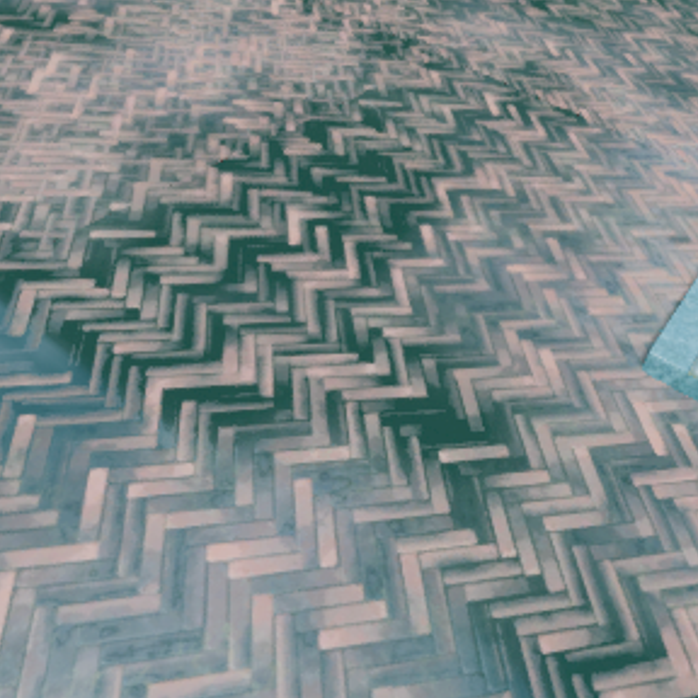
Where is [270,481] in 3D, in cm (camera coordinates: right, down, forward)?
(-32, 57, 368)

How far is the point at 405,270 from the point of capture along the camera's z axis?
15.7 ft

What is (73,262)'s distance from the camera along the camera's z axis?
4.62m

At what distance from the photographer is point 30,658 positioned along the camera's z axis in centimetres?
314

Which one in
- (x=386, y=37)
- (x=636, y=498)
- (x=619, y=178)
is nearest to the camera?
(x=636, y=498)

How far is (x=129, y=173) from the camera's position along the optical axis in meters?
5.28

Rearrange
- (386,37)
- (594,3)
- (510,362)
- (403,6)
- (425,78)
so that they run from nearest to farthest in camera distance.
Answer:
(510,362) < (425,78) < (386,37) < (403,6) < (594,3)

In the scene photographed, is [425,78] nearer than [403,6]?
Yes

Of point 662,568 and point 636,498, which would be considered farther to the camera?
point 636,498

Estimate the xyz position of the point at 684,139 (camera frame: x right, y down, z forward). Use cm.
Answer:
(296, -185, 631)

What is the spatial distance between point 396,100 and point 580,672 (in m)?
4.66

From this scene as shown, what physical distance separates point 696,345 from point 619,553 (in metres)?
1.43

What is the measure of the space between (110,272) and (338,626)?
2403 millimetres

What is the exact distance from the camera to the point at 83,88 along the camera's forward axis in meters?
6.01

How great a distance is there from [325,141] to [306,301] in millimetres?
1786

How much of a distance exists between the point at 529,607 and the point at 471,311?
70.8 inches

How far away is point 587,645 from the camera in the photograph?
10.5 feet

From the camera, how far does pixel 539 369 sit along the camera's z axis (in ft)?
13.9

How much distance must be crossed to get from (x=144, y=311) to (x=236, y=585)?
168 cm

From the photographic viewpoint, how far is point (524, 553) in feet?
11.4

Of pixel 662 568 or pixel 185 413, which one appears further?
pixel 185 413

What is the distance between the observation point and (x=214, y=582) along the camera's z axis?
3.35m

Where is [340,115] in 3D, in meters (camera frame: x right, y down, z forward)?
(-0.05, -1.87, 6.06)
